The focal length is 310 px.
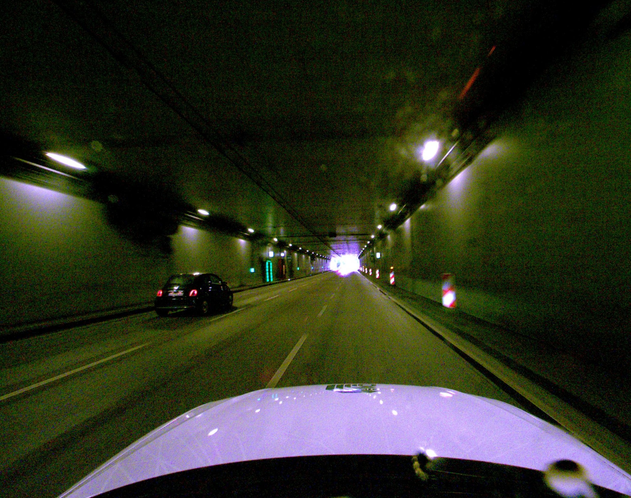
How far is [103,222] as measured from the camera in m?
12.5

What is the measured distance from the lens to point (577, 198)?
4177mm

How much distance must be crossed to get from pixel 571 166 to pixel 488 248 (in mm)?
3037

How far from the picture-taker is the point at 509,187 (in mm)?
6054

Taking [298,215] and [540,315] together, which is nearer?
[540,315]

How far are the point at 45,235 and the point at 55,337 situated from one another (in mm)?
3598

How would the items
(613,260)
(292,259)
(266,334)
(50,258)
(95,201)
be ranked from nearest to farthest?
(613,260)
(266,334)
(50,258)
(95,201)
(292,259)

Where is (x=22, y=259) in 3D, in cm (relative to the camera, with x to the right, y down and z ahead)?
(-808, 34, 952)

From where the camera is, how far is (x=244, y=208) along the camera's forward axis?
18529 millimetres

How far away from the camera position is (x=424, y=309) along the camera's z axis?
9.79m

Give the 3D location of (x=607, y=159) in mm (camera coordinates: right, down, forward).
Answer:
(3733, -1129, 3655)

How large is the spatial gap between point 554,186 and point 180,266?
16.9 m

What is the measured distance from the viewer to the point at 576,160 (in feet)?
13.8

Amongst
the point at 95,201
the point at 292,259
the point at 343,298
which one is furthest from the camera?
the point at 292,259

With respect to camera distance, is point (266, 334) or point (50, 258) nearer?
point (266, 334)

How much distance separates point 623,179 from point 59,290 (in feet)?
45.2

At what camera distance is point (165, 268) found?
1611cm

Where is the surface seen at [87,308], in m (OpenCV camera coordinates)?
(-7.76, 2.05, 11.46)

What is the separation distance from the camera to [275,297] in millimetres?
16954

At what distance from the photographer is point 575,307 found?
4.19 m

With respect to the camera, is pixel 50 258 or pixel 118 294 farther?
pixel 118 294

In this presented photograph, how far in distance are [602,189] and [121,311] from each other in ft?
45.0

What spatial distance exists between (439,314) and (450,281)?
1324 mm
